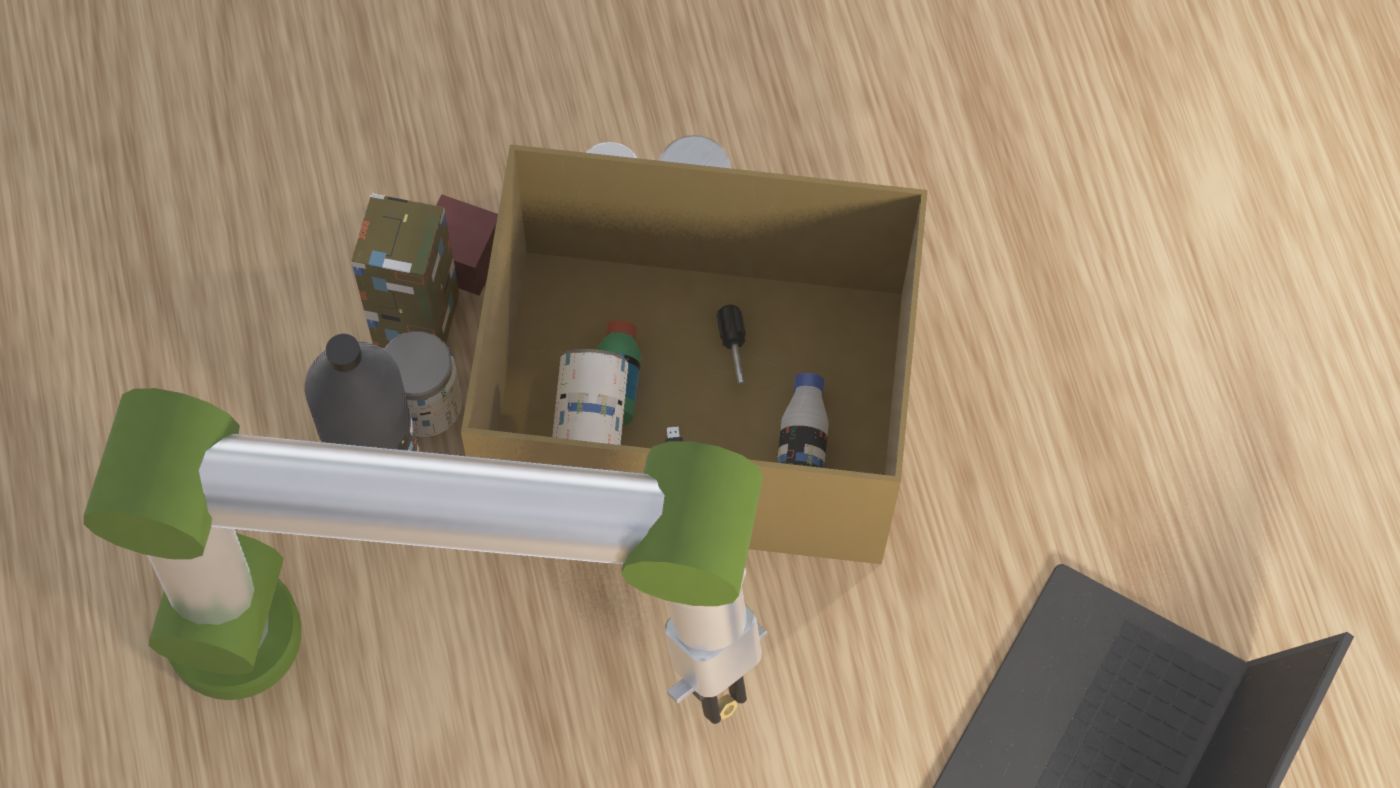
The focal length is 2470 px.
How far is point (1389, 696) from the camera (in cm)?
237.8
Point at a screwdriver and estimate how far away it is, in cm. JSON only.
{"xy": [732, 334], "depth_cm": 249.3}
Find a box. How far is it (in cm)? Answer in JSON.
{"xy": [405, 269], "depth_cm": 233.4}
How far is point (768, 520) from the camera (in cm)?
235.2
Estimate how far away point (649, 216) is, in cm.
244.9
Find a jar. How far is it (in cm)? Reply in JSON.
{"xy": [427, 381], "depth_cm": 238.5}
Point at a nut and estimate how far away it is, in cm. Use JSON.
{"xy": [726, 706], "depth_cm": 226.9}
